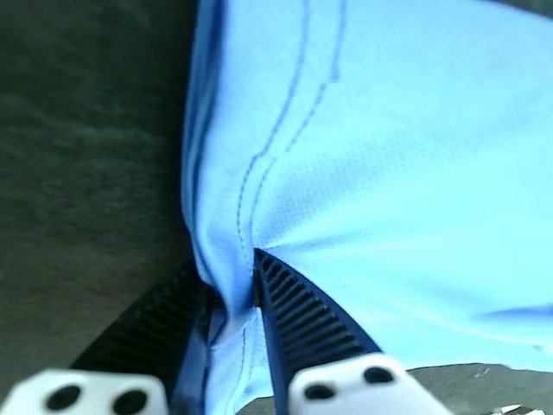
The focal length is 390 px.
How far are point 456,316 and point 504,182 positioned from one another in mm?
79

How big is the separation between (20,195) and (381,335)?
154 mm

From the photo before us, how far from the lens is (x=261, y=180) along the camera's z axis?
0.111 metres

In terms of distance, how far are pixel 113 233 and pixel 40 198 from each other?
0.85 inches

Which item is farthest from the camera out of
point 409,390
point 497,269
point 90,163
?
point 497,269

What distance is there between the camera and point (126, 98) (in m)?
0.092

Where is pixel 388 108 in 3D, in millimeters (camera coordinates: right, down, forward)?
(34, -25, 108)

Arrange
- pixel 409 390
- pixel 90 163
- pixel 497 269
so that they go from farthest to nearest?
pixel 497 269 → pixel 90 163 → pixel 409 390

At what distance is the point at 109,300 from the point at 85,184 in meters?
0.049

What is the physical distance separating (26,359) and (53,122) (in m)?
0.101

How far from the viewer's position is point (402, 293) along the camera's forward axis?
16.2 cm

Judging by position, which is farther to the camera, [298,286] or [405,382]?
[298,286]

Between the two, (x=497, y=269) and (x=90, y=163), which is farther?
(x=497, y=269)

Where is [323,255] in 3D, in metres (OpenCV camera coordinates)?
(0.020, 0.019, 0.134)

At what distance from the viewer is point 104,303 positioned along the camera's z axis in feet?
0.440

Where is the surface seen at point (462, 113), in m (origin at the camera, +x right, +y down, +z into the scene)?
(0.057, -0.025, 0.115)

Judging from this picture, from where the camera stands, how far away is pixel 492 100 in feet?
0.377

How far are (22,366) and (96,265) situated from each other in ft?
0.202

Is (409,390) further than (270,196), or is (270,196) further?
(270,196)

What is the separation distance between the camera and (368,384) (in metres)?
0.075

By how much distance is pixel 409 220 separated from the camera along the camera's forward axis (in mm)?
133

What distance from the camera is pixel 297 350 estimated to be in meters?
0.087

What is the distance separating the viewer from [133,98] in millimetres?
92
